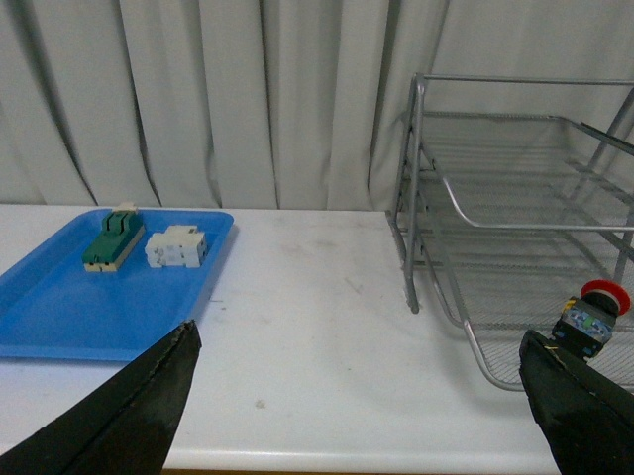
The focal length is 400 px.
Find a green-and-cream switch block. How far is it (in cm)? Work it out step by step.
Pixel: (112, 244)
Edge pixels: (100, 233), (129, 254)
Apparent size = √((129 - 100)² + (254 - 233)²) = 36 px
Physical size ≈ 5.7 cm
Depth = focal length × physical size / apparent size = 400 × 5.7 / 36 = 63.3 cm
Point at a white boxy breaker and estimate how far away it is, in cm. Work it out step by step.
Pixel: (176, 248)
Edge pixels: (146, 246), (206, 246)
Apparent size = 206 - 146 = 60 px
Physical size ≈ 8.4 cm
Depth = focal length × physical size / apparent size = 400 × 8.4 / 60 = 56.0 cm
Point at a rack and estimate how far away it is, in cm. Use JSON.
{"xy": [540, 277], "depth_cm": 57.0}
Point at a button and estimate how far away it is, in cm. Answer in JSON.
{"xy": [591, 323], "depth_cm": 31.2}
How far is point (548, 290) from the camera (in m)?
0.544
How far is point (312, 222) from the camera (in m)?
0.718
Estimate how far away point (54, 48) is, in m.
0.592
